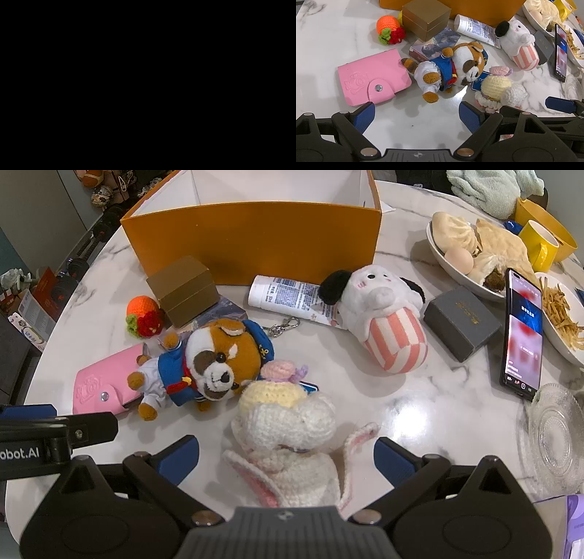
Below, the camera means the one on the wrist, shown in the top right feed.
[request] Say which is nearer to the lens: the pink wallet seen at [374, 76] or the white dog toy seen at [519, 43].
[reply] The nearer one is the pink wallet.
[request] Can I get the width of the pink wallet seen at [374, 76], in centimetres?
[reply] 10.2 centimetres wide.
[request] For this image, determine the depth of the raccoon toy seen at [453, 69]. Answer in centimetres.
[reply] I'd estimate 22.8 centimetres.
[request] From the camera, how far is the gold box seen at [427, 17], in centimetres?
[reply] 24.8 centimetres or so.
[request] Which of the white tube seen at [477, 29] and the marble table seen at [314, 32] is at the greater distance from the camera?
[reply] The white tube is further away.
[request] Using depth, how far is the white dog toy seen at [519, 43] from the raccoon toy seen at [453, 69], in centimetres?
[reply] About 19.0 centimetres, straight-line.
